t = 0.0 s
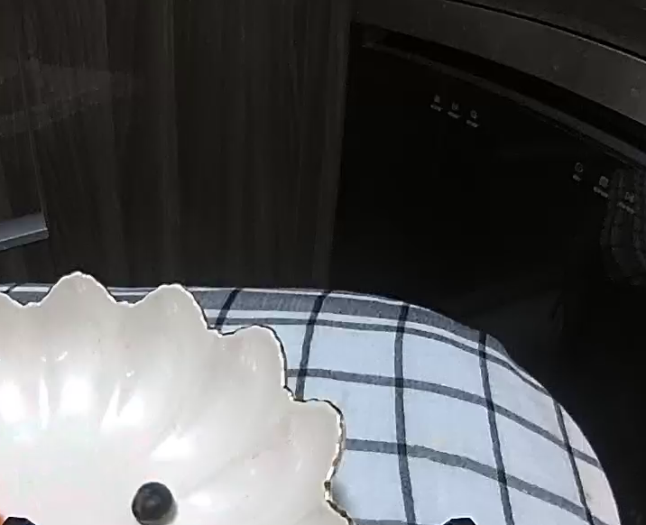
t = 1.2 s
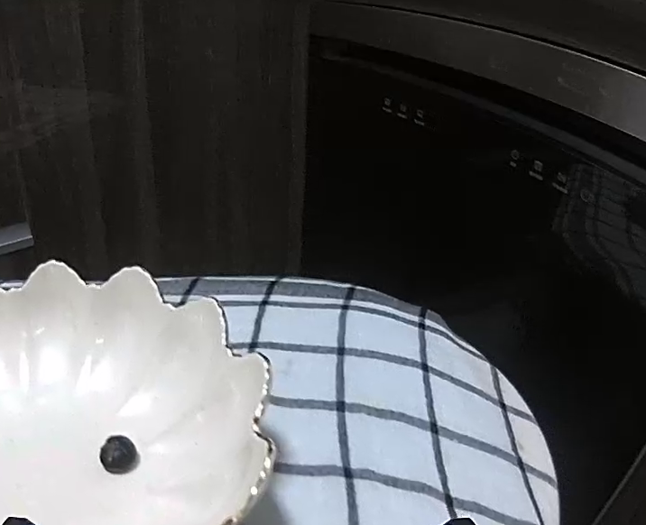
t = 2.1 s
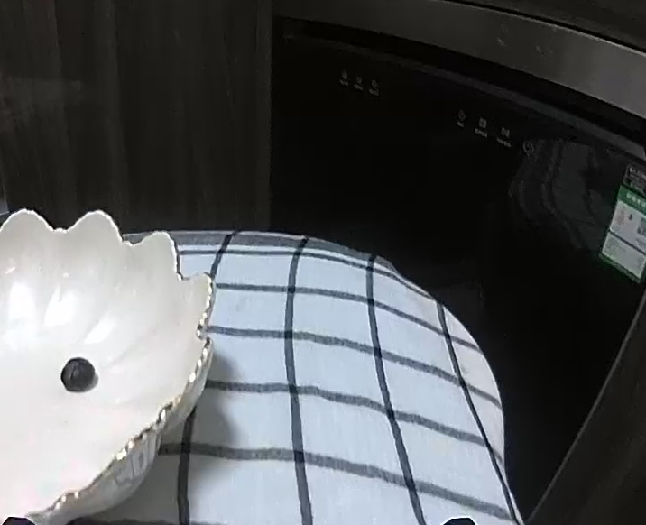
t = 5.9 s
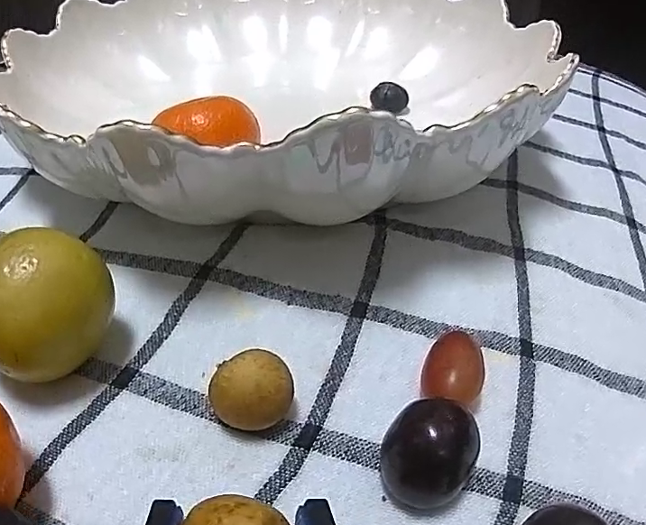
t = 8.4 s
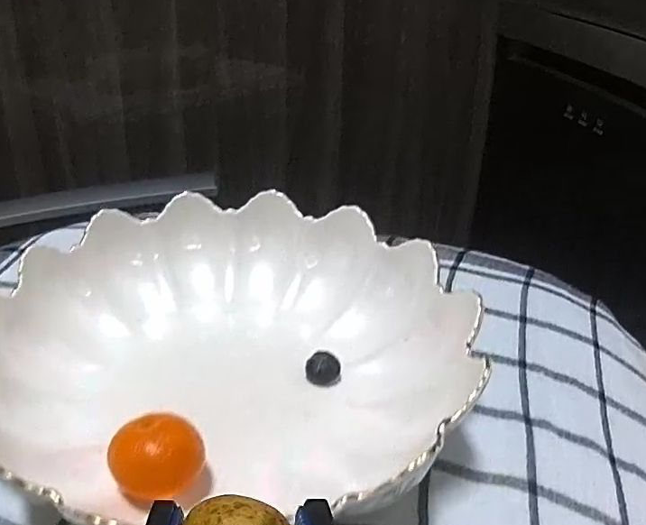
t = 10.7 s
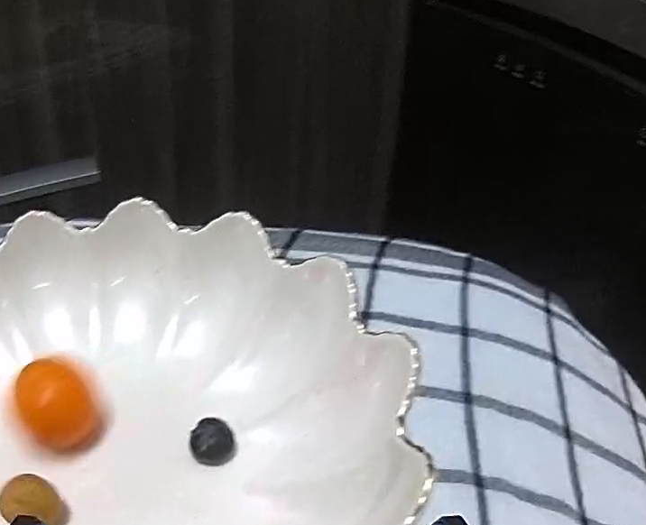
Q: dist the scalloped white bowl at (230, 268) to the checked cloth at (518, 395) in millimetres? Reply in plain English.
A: A string stretched from the scalloped white bowl at (230, 268) to the checked cloth at (518, 395) would measure 176 mm.
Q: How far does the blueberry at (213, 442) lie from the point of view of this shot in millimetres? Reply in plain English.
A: Along the camera's viewing axis, the blueberry at (213, 442) is 238 mm out.
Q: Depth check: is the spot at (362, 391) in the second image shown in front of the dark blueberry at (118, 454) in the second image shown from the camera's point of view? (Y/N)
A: N.
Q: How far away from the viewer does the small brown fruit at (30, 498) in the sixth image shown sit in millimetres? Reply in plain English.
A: The estimated depth of the small brown fruit at (30, 498) in the sixth image shown from the camera is 195 mm.
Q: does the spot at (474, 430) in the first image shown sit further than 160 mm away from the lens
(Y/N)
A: Y.
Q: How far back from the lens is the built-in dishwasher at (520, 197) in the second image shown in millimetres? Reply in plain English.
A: The z-distance from the camera to the built-in dishwasher at (520, 197) in the second image shown is 512 mm.
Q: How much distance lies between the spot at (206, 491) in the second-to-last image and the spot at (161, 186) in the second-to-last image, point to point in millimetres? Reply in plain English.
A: The distance separating the spot at (206, 491) in the second-to-last image and the spot at (161, 186) in the second-to-last image is roughly 576 mm.
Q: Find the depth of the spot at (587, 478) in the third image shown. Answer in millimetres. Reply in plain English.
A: The z-distance from the camera to the spot at (587, 478) in the third image shown is 482 mm.
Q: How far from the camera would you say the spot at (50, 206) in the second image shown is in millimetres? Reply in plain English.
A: The distance from the camera to the spot at (50, 206) in the second image shown is 682 mm.
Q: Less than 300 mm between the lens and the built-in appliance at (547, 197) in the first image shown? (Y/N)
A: N.
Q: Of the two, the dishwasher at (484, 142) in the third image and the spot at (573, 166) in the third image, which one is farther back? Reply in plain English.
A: Looking at the dishwasher at (484, 142) in the third image and the spot at (573, 166) in the third image, the one further back is the dishwasher at (484, 142) in the third image.
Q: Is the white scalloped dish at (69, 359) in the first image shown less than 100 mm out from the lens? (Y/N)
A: N.
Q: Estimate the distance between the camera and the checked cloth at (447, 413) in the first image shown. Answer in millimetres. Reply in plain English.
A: From where the picture was taken, the checked cloth at (447, 413) in the first image shown is about 331 mm away.
